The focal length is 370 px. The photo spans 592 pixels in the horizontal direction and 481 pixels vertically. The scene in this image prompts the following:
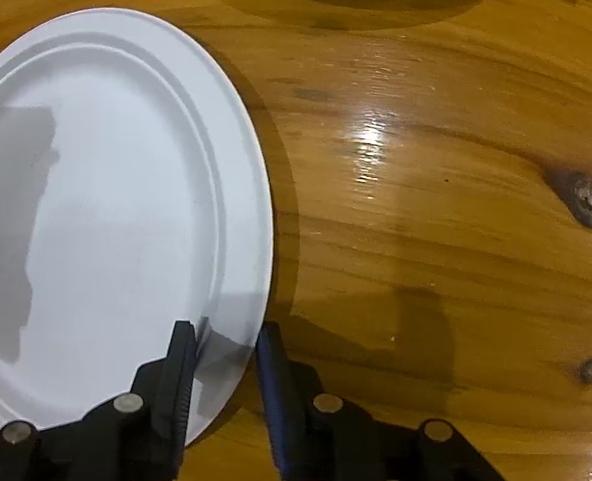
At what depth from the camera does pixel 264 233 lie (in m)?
0.119

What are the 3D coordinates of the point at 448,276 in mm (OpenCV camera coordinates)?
(56, 13, 125)

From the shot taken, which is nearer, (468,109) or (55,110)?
(468,109)

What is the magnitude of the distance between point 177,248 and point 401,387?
0.101 metres

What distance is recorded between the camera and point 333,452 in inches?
2.57

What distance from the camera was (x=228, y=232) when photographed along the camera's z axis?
4.73 inches

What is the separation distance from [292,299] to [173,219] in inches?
2.17

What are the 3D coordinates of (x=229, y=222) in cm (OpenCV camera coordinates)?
(-2.2, -0.6, 12.0)

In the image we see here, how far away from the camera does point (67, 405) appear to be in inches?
5.57

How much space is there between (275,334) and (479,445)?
0.100m

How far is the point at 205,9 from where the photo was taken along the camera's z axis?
141 mm

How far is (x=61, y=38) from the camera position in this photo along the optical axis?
0.132m

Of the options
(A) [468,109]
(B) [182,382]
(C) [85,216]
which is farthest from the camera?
(C) [85,216]

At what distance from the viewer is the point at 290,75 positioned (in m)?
0.135

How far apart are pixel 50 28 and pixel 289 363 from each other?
0.613 feet

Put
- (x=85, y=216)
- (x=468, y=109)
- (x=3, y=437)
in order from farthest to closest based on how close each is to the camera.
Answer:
(x=85, y=216), (x=468, y=109), (x=3, y=437)

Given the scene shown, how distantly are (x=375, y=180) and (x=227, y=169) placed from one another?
0.052m

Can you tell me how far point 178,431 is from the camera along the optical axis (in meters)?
0.073

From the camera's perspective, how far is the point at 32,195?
151 millimetres

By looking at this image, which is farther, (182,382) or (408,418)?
(408,418)

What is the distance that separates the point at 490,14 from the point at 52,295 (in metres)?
0.241

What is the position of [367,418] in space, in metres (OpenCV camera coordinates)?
(0.017, 0.039, 0.075)

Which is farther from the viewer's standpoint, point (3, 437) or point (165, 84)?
point (165, 84)
